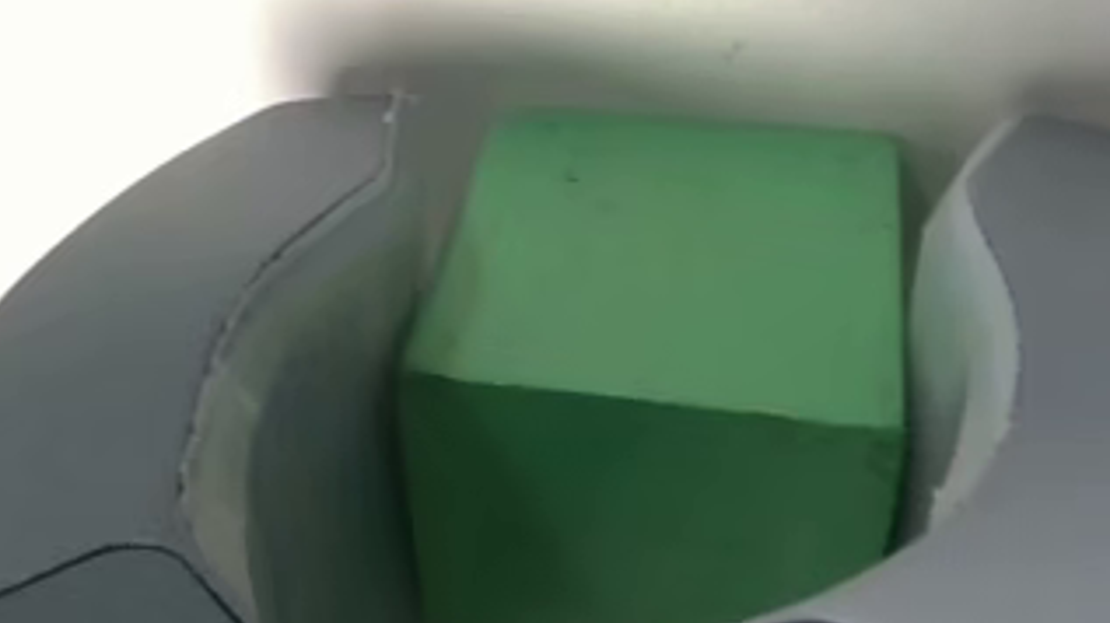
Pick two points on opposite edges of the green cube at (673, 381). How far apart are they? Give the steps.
True span: about 3.8 cm
Opposite edges: (400, 381), (905, 381)
Span in pixels = 905 - 400 = 505 px
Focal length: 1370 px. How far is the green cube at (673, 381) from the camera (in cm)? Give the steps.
Distance = focal length * true span / span in pixels = 1370 * 3.8 / 505 = 10.3 cm
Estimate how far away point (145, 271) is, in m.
0.10
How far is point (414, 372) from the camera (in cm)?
10.8
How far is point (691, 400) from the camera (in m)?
0.10
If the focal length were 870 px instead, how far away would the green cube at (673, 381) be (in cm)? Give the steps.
Distance = focal length * true span / span in pixels = 870 * 3.8 / 505 = 6.5 cm
